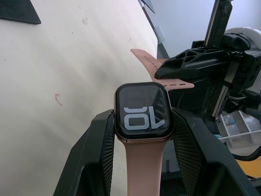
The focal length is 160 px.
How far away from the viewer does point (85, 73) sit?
183mm

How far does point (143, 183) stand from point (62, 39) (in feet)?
0.515

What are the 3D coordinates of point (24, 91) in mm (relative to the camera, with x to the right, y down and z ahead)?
(-76, -5, 116)

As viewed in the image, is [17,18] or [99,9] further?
[99,9]

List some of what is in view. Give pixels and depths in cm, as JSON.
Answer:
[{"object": "watch", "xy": [143, 111], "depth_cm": 9.5}]

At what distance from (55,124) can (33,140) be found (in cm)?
2.1

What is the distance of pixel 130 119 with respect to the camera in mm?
92

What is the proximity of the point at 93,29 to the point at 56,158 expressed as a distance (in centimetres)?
18.3

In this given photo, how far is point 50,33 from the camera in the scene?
157 mm

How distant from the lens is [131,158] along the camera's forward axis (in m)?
0.096

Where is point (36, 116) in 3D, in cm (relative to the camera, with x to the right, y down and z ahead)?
(-6.8, 1.3, 11.8)

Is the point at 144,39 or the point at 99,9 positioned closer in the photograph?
the point at 99,9

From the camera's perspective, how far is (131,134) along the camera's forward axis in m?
0.088

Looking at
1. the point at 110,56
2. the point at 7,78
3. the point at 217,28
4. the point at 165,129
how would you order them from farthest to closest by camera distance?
the point at 110,56
the point at 217,28
the point at 7,78
the point at 165,129

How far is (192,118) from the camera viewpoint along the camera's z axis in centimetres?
7.6

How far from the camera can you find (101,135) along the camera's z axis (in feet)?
0.227

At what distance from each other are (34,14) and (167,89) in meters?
0.139

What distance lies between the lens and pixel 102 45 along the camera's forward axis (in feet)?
0.784
